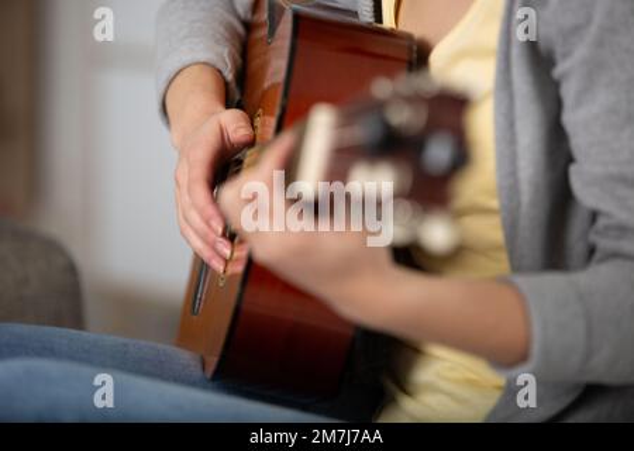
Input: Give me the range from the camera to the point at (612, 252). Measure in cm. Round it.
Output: Around 77 centimeters
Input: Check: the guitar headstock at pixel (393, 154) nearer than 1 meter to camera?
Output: Yes
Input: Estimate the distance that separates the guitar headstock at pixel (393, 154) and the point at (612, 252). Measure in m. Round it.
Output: Around 0.19 meters
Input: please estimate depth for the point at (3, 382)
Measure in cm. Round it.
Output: Around 80 centimeters
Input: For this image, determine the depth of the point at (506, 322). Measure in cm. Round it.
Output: Around 72 centimeters
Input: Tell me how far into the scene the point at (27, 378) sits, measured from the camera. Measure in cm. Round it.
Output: Around 80 centimeters
